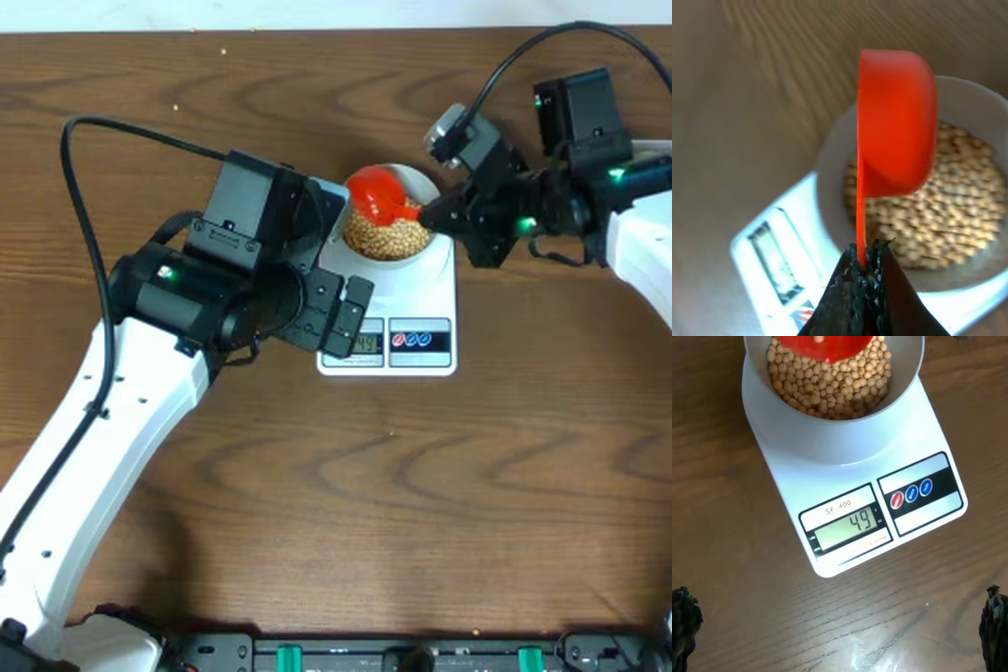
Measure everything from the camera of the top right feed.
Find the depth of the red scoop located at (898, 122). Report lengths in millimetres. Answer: Approximately 108 millimetres
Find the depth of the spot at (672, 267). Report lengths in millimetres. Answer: Approximately 302 millimetres
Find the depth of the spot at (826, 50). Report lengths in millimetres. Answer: Approximately 321 millimetres
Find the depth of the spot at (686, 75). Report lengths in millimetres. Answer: Approximately 392 millimetres
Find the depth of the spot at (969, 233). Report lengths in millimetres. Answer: Approximately 172 millimetres
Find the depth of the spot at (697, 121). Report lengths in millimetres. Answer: Approximately 357 millimetres
